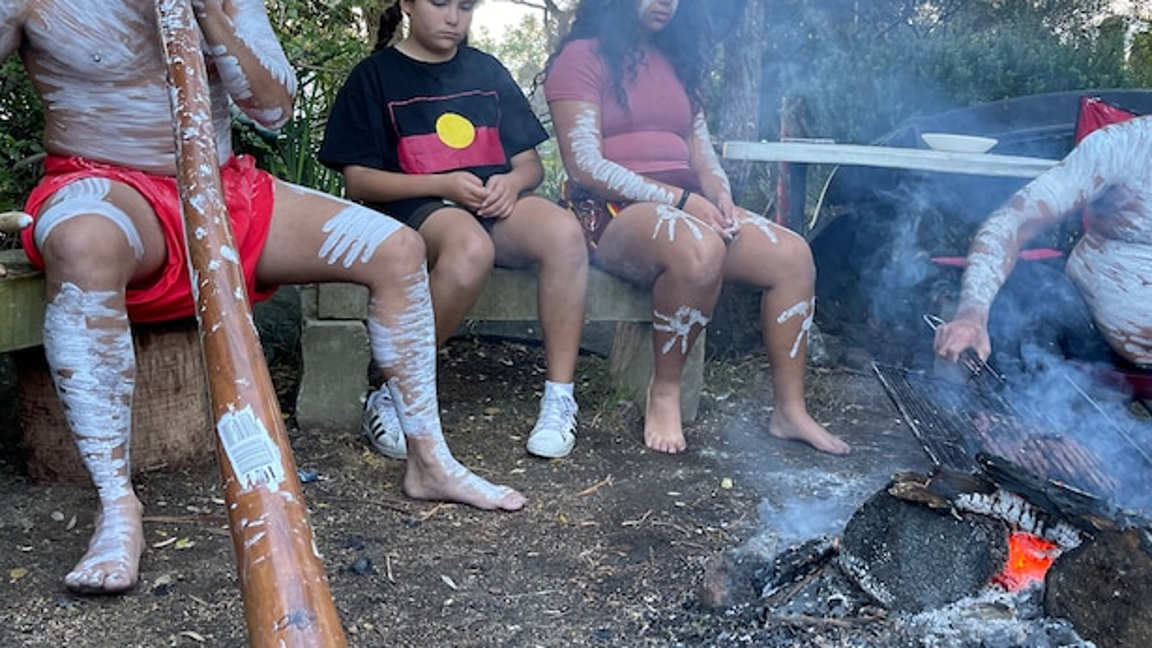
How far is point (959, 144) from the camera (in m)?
4.045
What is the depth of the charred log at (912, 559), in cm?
219.1
